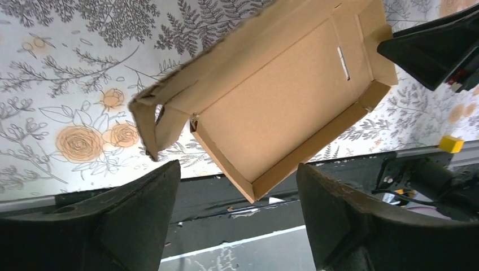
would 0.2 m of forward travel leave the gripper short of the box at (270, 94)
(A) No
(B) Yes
A
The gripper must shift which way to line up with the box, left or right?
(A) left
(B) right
B
